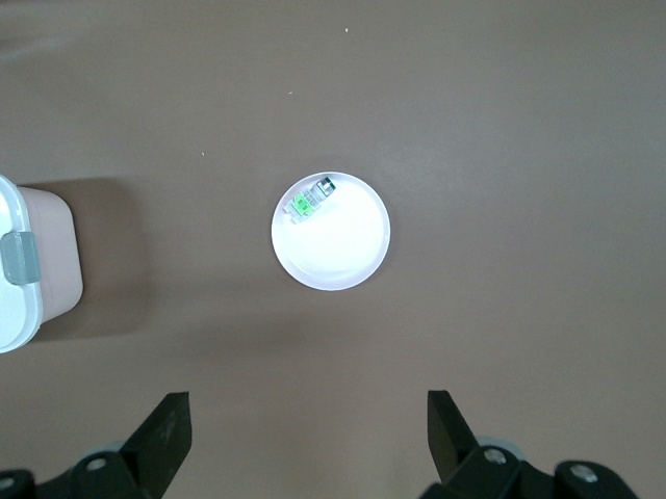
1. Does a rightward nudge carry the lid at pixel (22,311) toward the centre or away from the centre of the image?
toward the centre
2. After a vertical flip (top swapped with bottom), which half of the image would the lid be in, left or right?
left
